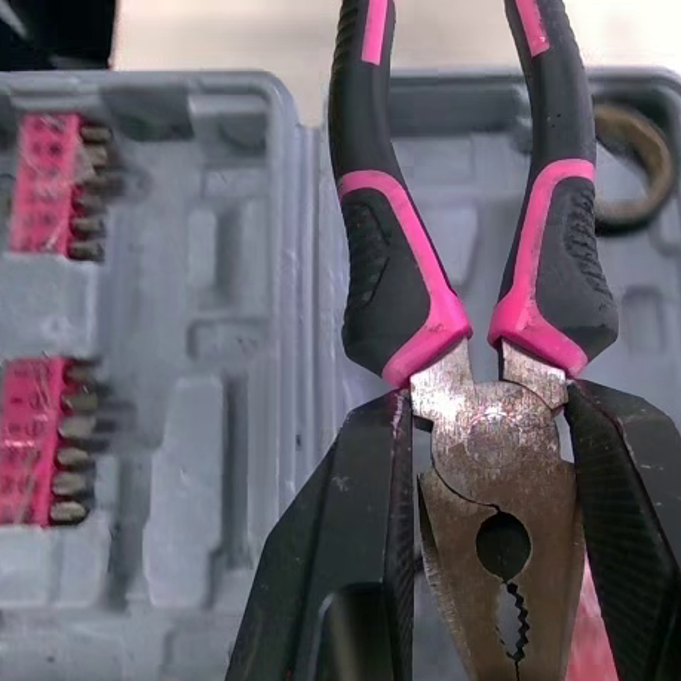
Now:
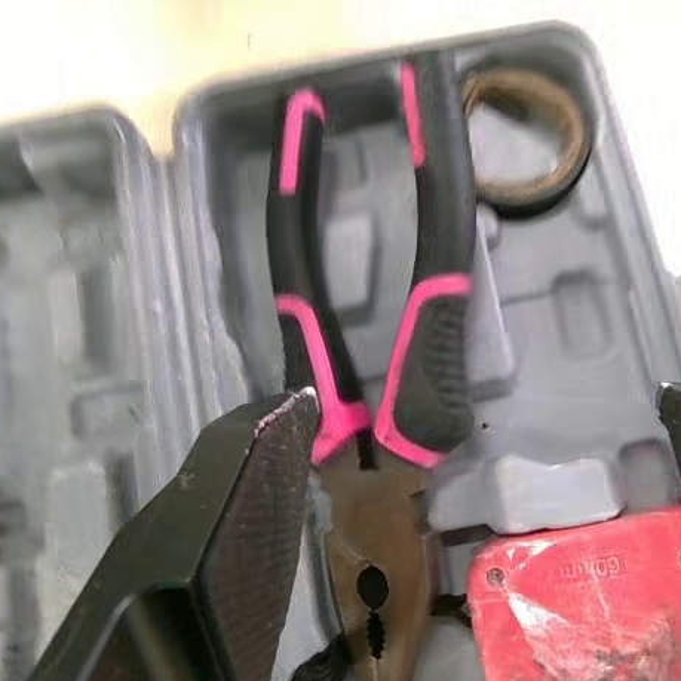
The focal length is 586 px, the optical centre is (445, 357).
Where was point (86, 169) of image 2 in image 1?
[242, 123]
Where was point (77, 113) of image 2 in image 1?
[244, 75]
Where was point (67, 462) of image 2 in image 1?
[190, 374]
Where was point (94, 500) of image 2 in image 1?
[209, 411]
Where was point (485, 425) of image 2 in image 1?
hidden
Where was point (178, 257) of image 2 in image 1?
[312, 214]
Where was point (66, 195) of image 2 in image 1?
[213, 142]
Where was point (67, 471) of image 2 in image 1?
[191, 381]
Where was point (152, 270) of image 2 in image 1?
[290, 221]
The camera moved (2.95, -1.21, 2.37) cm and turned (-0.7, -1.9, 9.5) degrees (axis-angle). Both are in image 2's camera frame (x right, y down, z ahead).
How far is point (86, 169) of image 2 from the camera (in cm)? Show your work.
In image 1: (242, 123)
Lens distortion: small
Corrected for the turn = (242, 123) rotated by (0.7, 1.9, -9.5) degrees = (227, 152)
Parallax in x = 227 − 86 = 141 px
Pixels from centre = 227 − 445 = -218 px
Depth = (focal length × move right − pixels from centre × move ahead) ÷ parallax = (586 × 2.95 − (-218) × 2.37) ÷ 141 = (1728.7 − (-516.66)) ÷ 141 = 2245.36 ÷ 141 = 15.9 cm
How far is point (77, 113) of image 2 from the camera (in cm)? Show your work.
In image 1: (244, 75)
Lens distortion: too large to triangulate
Estimated depth ≈ 15.5 cm
